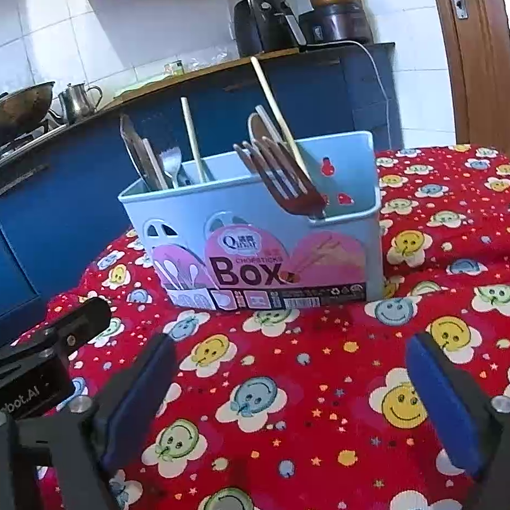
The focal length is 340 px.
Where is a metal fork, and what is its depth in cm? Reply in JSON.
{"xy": [290, 186], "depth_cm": 17.7}
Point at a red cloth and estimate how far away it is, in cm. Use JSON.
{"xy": [305, 484], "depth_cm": 12.9}
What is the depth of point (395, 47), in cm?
130.6
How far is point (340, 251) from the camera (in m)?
0.217
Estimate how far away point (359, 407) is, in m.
0.160
